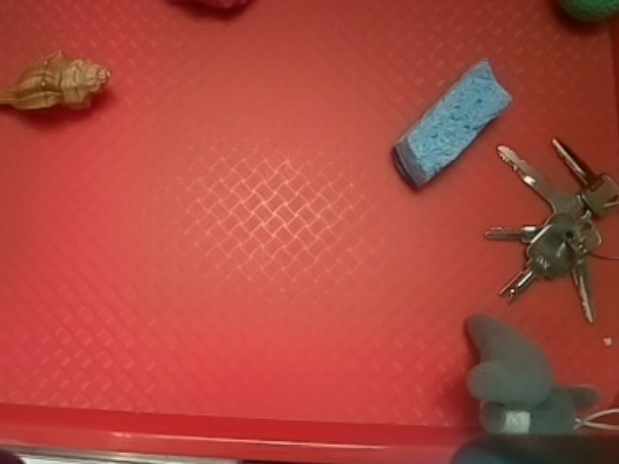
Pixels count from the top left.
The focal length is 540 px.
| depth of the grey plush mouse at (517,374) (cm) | 26.4 |
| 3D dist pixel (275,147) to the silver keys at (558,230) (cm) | 16.6 |
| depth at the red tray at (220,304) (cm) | 29.3 |
